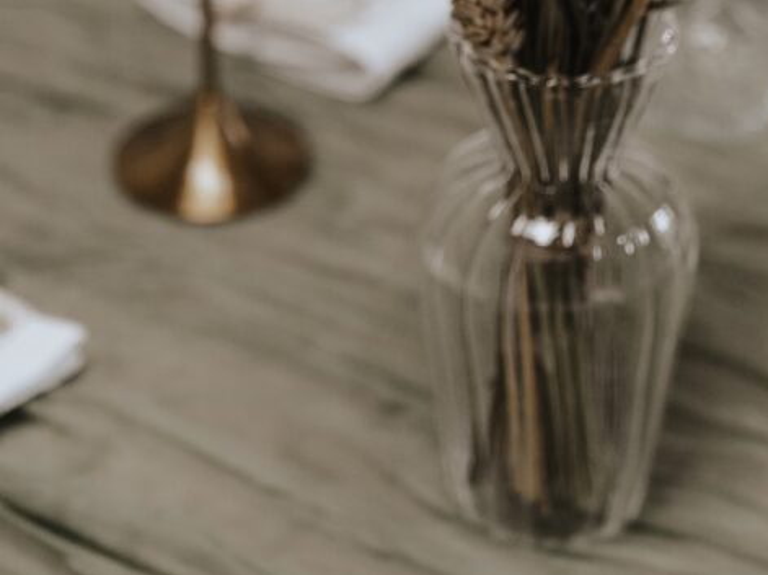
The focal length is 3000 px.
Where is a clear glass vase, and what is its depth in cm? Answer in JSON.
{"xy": [553, 302], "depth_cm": 91.3}
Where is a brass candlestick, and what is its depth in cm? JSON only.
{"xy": [209, 122], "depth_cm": 107.5}
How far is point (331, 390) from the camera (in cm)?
99.6
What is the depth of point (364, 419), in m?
0.986
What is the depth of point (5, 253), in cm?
104.4
